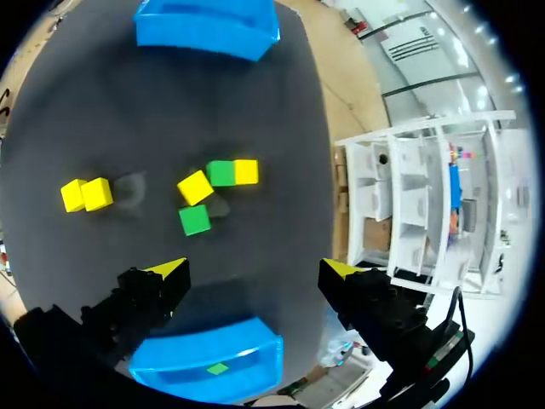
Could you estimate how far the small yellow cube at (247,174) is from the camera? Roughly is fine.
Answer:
22 cm
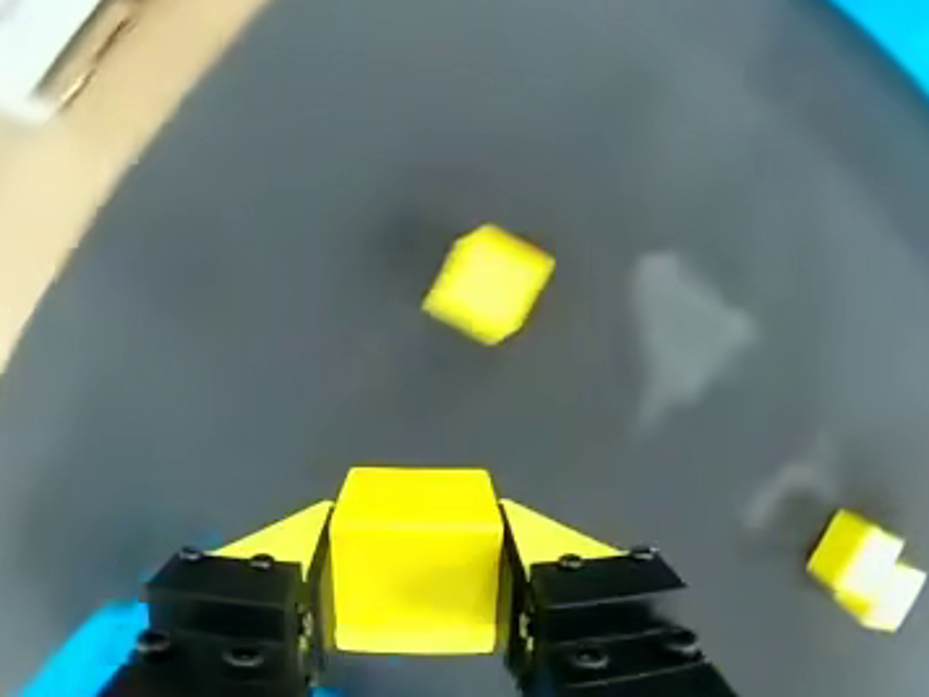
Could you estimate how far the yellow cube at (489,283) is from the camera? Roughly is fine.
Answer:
19 cm
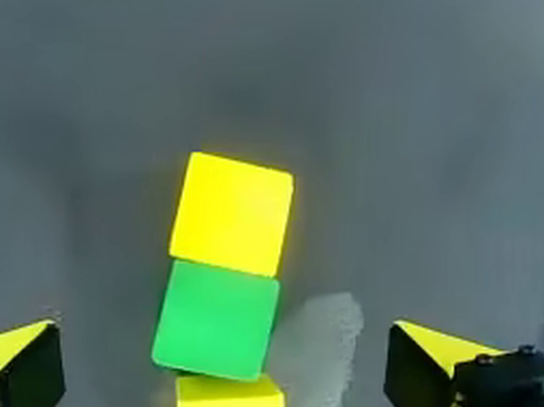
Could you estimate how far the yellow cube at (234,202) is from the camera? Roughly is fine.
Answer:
12 cm
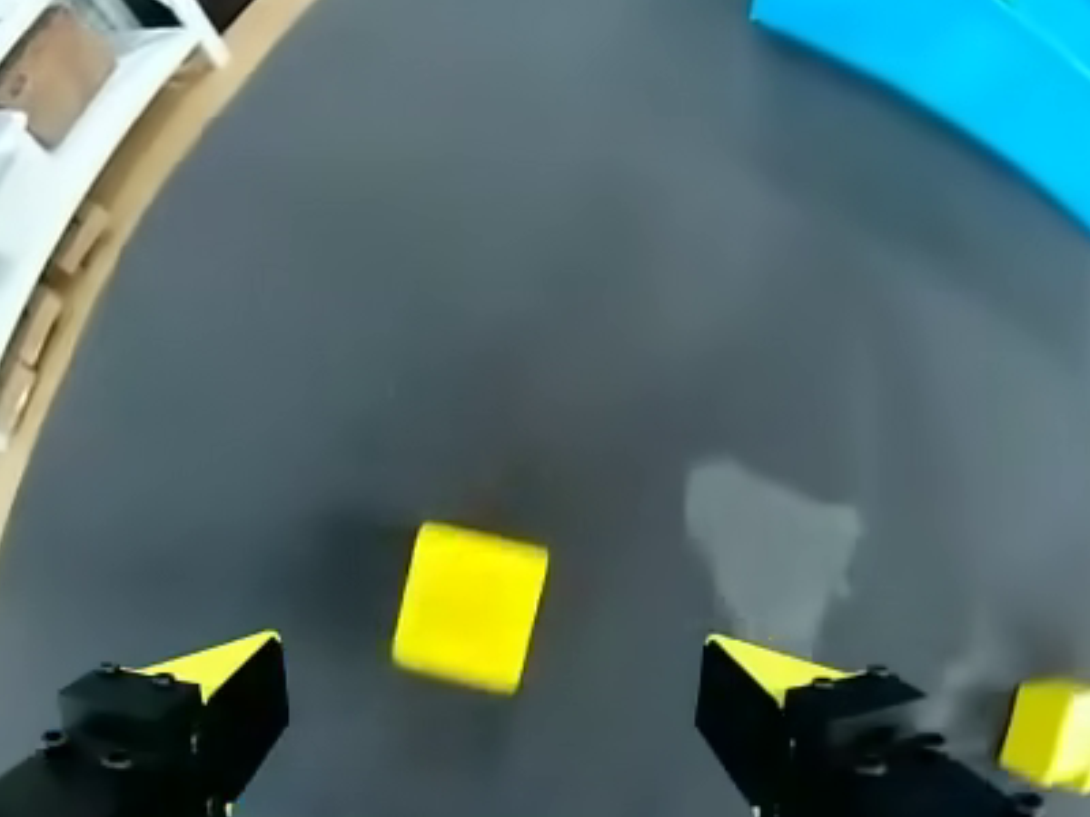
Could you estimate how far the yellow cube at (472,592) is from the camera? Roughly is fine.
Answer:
12 cm
